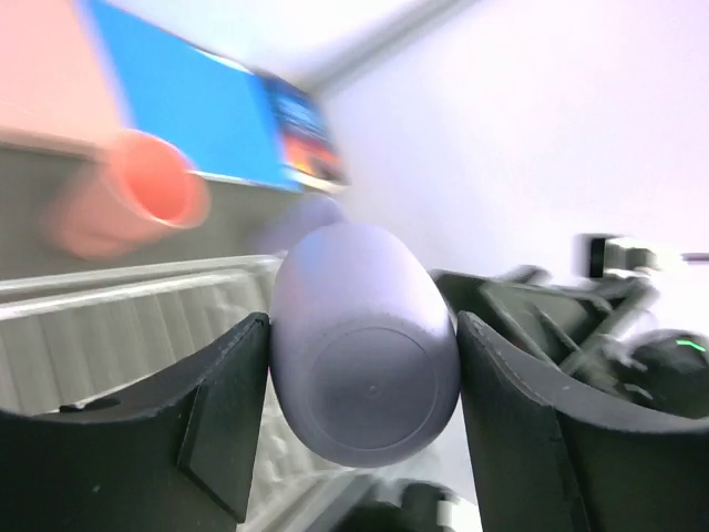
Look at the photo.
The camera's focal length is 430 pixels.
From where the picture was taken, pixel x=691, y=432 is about 4 cm away.
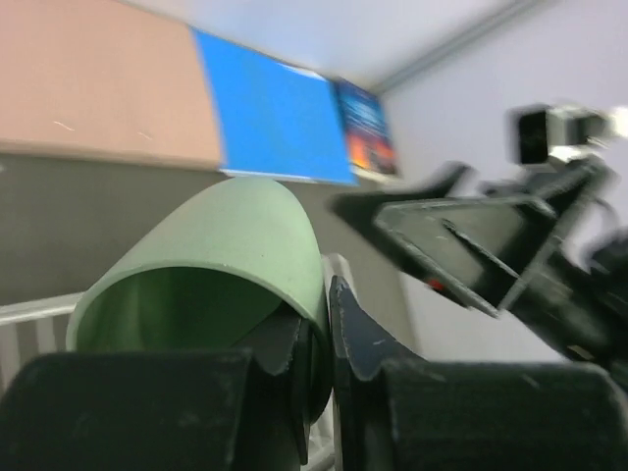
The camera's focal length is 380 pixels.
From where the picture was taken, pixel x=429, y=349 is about 88 cm away.
